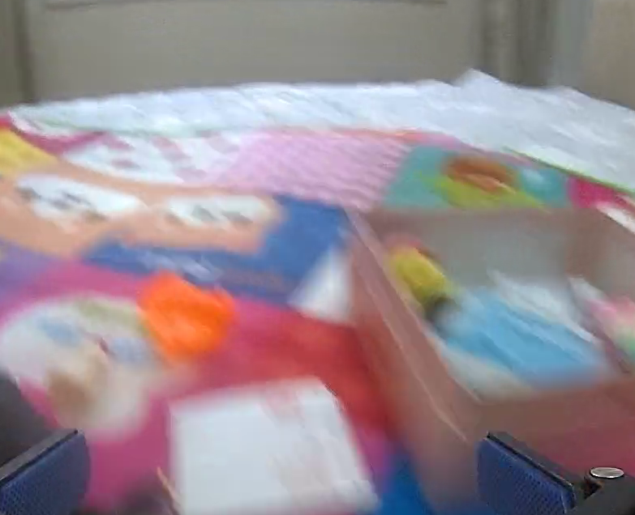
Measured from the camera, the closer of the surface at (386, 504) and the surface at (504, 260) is the surface at (386, 504).
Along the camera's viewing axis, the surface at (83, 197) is 58.8 cm out.
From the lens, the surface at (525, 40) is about 224.8 cm away.
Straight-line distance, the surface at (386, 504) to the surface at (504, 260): 22.8 cm.
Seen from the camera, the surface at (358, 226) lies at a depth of 36.1 cm.
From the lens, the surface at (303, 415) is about 28.3 cm away.
